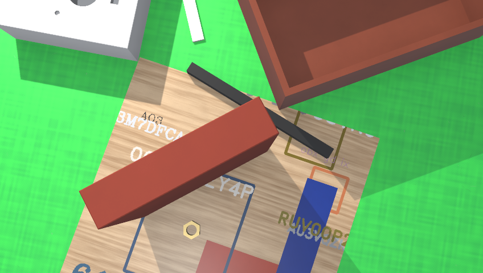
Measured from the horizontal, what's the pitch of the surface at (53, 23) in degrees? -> 0 deg.
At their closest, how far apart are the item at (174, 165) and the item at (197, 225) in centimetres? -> 3.1 centimetres.
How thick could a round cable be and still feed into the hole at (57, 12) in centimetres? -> 0.6 centimetres.
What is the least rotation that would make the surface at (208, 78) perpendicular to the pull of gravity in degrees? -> 0 deg.
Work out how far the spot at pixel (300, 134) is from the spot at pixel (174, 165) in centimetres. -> 23.9 centimetres.
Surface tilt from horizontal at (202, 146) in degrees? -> 0 deg.
